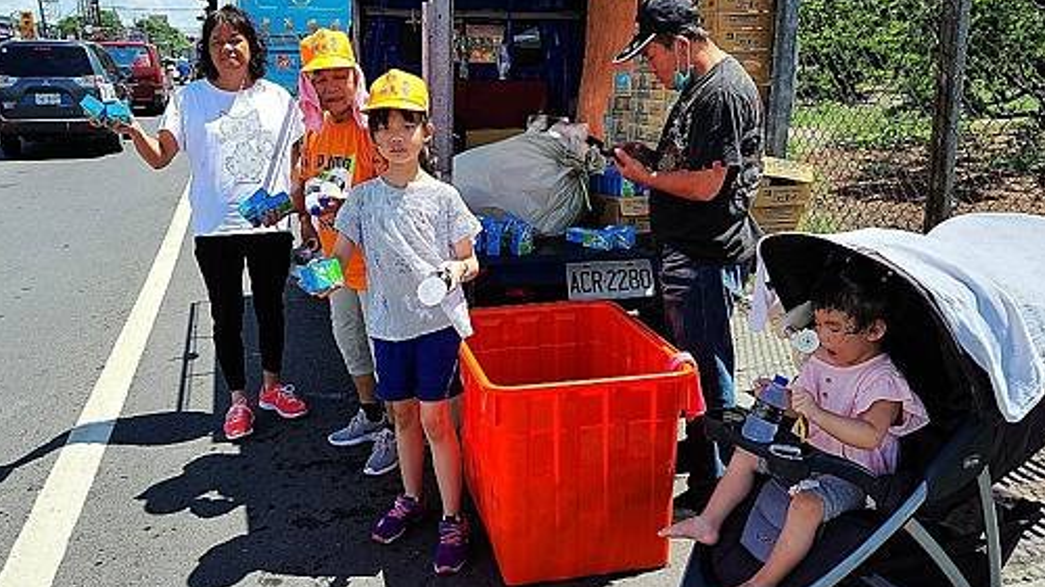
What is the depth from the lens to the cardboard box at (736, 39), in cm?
469.5
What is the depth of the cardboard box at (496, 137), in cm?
625.0
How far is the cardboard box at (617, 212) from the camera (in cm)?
448.4
